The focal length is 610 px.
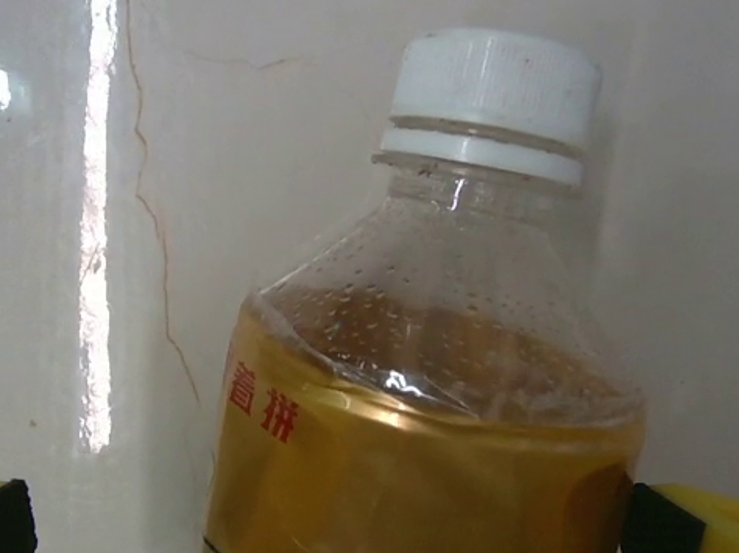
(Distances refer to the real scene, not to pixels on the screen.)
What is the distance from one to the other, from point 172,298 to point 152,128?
0.116 feet

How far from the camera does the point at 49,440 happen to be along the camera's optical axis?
0.434ft

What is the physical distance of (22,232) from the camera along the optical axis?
0.125 metres

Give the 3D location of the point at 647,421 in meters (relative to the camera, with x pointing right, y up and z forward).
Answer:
(0.060, -0.032, 0.136)

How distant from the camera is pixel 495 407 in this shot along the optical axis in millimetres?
76

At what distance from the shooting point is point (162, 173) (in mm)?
124

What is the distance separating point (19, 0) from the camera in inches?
4.63

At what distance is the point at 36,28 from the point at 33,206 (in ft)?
0.117

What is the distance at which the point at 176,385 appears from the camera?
131 mm

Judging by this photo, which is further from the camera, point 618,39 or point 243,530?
point 618,39

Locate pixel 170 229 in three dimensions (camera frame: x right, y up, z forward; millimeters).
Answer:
(-42, 10, 126)

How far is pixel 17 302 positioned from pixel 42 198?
0.024 m

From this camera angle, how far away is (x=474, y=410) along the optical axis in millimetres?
75

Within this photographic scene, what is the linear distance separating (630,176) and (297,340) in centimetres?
8.2

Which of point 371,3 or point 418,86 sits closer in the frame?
point 418,86

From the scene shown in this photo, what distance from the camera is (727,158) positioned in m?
0.128

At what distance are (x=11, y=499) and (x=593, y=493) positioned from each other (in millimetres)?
81

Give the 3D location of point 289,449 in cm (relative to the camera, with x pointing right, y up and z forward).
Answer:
(-1.0, -2.2, 7.8)

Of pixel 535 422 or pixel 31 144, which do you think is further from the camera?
pixel 31 144

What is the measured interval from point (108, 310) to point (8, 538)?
0.054 meters

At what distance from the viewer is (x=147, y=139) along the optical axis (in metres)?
0.123
